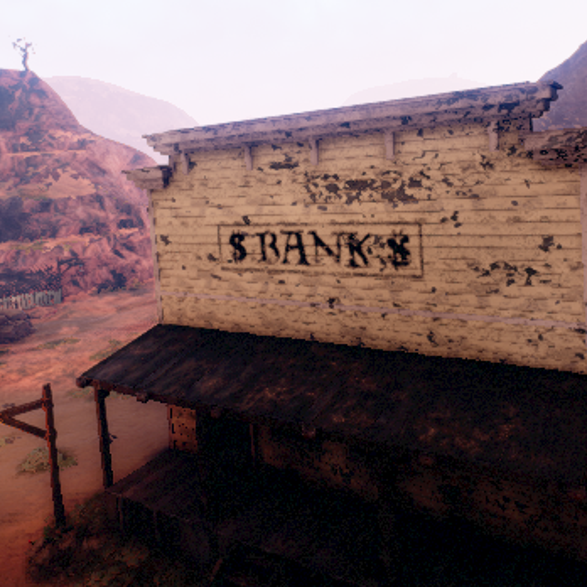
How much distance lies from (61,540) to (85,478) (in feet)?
9.00

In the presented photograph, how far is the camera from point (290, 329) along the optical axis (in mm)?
11919

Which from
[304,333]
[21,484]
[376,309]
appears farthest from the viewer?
[21,484]

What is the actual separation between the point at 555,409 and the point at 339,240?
4834 millimetres

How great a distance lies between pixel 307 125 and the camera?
400 inches

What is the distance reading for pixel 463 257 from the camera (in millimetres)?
9310

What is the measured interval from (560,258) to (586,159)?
164 centimetres

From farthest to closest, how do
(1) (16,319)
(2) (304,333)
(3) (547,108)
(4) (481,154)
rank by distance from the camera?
(1) (16,319) > (2) (304,333) > (4) (481,154) > (3) (547,108)

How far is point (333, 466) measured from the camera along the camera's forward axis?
1210cm

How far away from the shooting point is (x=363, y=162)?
393 inches

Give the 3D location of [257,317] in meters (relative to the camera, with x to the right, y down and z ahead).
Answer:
(-0.76, 0.45, 12.43)

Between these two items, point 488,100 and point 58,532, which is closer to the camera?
point 488,100

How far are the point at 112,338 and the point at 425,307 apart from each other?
22.4 metres

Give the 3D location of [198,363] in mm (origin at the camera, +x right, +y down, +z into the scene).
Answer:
(-1929, 1352, 11914)

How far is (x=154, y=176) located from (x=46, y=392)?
17.8 ft

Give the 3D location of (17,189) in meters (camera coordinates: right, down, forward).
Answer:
(-22.89, -9.03, 46.65)

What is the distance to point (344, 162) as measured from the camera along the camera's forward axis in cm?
1021

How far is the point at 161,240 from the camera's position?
44.9ft

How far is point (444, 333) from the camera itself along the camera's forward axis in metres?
9.87

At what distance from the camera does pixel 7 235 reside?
42797 millimetres

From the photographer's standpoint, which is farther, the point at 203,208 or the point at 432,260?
the point at 203,208

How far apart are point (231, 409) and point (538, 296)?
564 centimetres

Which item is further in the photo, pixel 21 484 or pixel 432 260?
pixel 21 484
